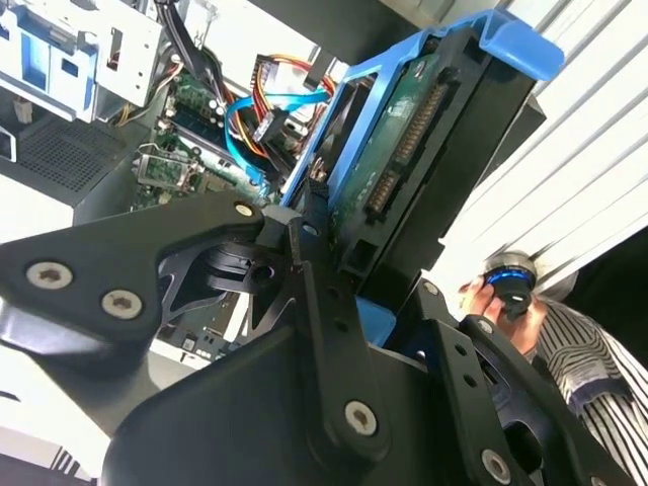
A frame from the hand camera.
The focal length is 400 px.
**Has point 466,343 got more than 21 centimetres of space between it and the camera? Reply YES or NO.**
NO

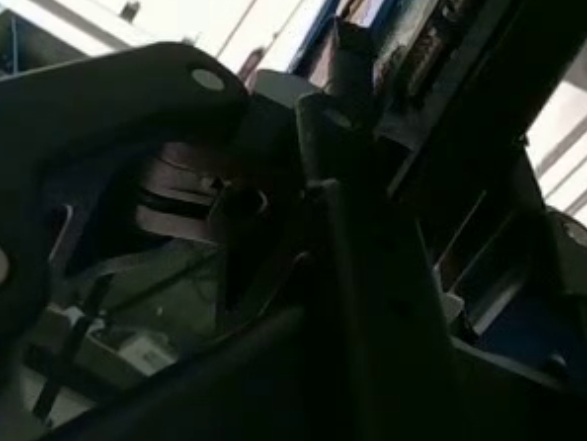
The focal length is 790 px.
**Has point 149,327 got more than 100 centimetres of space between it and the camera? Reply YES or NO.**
YES

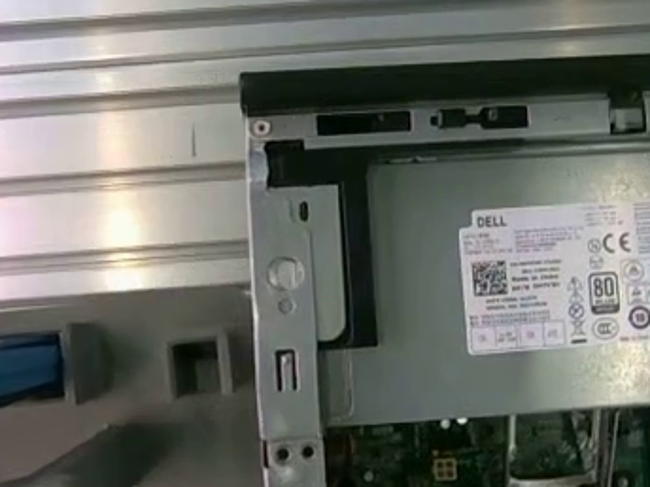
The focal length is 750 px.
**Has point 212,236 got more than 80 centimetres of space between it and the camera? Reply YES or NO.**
NO

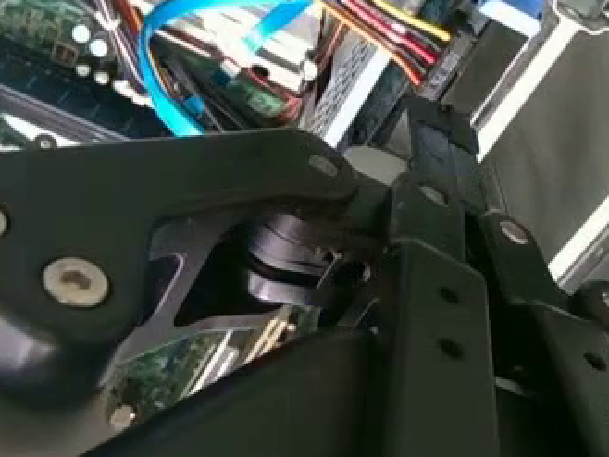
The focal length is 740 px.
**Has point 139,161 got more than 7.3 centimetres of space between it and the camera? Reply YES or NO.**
YES

